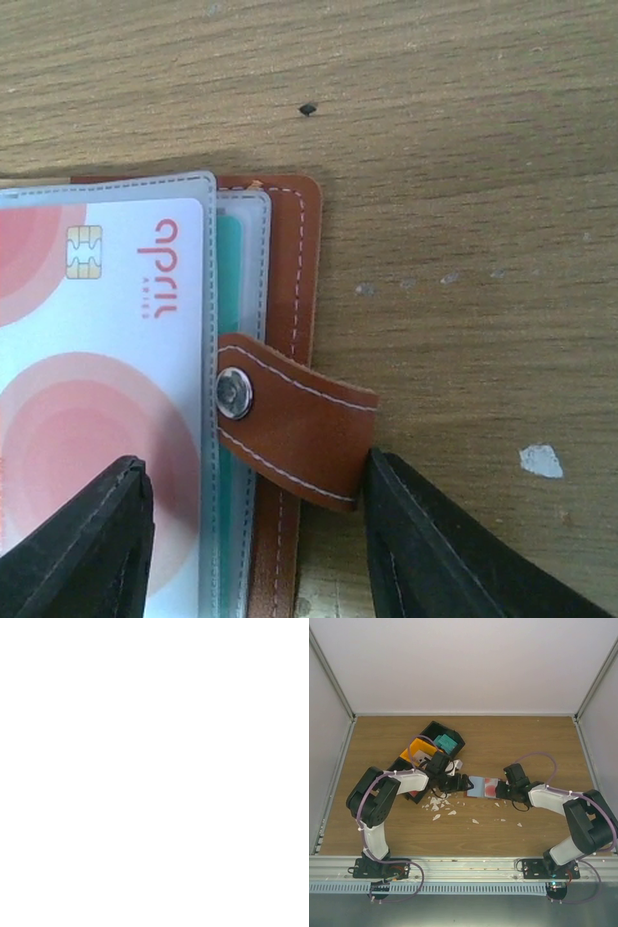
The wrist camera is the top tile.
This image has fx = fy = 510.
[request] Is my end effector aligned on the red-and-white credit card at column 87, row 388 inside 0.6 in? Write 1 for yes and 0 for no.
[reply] 0
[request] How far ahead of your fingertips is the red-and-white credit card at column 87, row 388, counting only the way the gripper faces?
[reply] Roughly 1.6 cm ahead of the tips.
